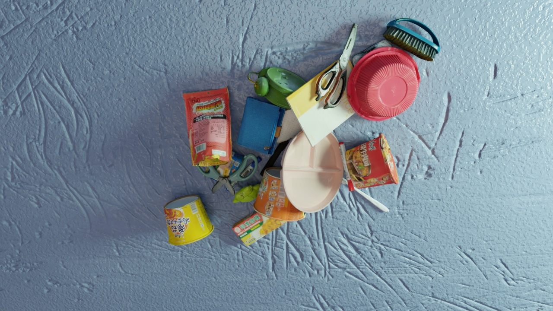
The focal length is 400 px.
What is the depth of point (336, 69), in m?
0.963
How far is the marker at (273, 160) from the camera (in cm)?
112.7
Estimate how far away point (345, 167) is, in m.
1.095
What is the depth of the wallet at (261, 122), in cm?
102.3
